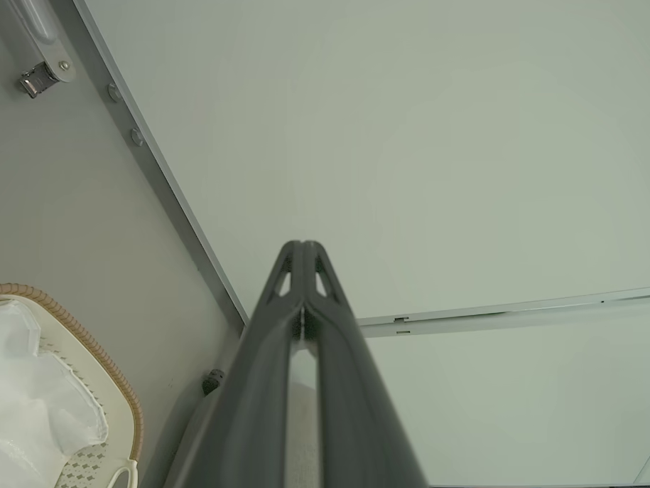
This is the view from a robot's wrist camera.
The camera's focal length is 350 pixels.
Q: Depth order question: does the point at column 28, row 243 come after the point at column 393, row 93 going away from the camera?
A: No
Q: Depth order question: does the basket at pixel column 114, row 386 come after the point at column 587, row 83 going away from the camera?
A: No
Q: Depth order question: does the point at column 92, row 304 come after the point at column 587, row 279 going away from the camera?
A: No
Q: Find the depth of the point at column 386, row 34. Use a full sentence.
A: In this image, the depth of the point at column 386, row 34 is roughly 52.3 centimeters.
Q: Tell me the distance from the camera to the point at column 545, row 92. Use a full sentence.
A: The point at column 545, row 92 lies at roughly 56.1 centimeters from the camera.
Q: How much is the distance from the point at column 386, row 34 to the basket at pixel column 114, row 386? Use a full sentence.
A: The estimated distance from the basket at pixel column 114, row 386 to the point at column 386, row 34 is 62.9 centimeters.
